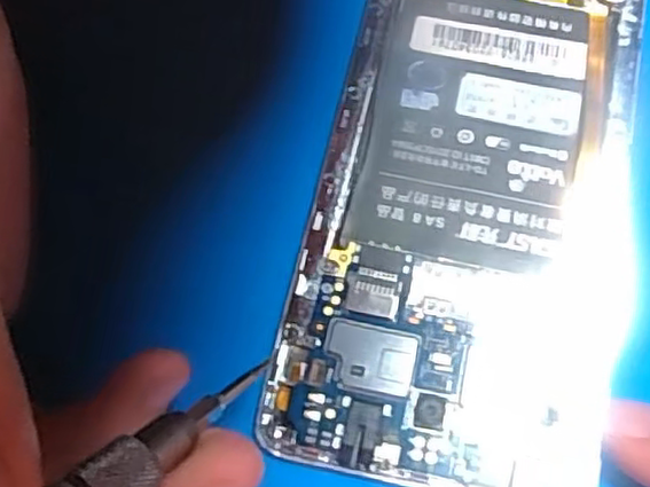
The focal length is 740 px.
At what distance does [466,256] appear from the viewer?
165mm

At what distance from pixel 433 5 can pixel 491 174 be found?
50mm

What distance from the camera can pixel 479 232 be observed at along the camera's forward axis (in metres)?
0.168

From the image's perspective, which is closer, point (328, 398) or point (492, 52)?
point (328, 398)

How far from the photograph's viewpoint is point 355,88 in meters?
0.181

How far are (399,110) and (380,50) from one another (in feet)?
0.055

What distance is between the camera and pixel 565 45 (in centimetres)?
18.1

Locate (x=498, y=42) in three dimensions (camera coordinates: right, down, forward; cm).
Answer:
(4.4, -5.1, 18.4)

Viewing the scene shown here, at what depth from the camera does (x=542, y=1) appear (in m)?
0.186

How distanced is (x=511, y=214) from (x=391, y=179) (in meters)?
0.029

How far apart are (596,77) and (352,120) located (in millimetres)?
61

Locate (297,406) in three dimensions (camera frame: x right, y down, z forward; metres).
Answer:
(-0.005, 0.033, 0.156)

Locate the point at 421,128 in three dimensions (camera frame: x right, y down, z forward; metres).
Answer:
(0.024, -0.028, 0.178)

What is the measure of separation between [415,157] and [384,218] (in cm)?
1.7

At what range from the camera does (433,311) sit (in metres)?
0.160

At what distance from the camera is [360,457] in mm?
153

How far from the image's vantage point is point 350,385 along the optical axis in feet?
0.515

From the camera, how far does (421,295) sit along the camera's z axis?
16.1cm

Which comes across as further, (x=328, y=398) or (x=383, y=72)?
(x=383, y=72)

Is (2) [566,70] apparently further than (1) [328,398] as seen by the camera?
Yes
